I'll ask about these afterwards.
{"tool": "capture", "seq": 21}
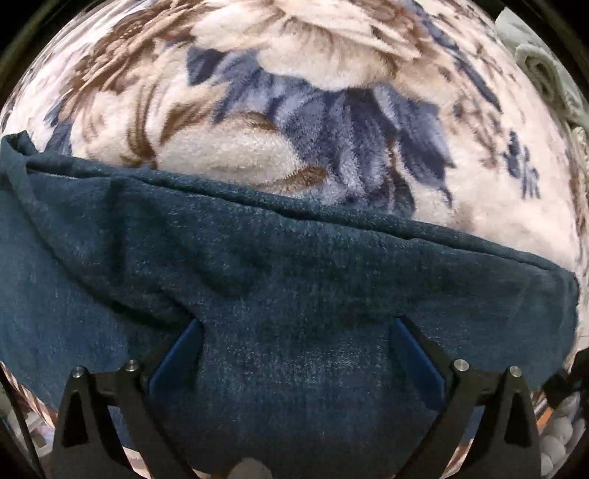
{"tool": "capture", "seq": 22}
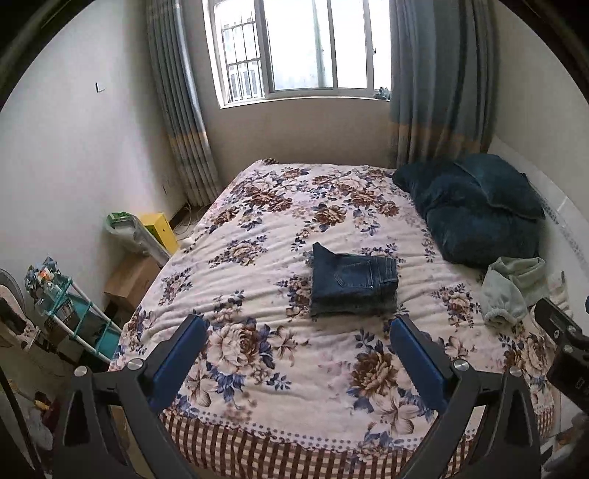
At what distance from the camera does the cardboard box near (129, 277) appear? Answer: Looking through the camera, the cardboard box near (129, 277) is about 43 inches away.
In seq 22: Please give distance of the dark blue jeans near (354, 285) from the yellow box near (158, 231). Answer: The yellow box near (158, 231) lies at a distance from the dark blue jeans near (354, 285) of about 51 inches.
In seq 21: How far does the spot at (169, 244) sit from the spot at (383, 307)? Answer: distance from the spot at (383, 307) to the spot at (169, 244) is roughly 4 inches
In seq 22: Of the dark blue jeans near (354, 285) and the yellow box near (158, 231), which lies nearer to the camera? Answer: Of the dark blue jeans near (354, 285) and the yellow box near (158, 231), the shallower in depth is the dark blue jeans.
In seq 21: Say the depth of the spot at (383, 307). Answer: The scene depth at the spot at (383, 307) is 4 inches.
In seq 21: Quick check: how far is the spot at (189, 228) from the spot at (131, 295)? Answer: From the spot at (189, 228) to the spot at (131, 295) it is 2 inches.
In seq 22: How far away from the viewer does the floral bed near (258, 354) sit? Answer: The distance between the lens and the floral bed near (258, 354) is 21 inches.
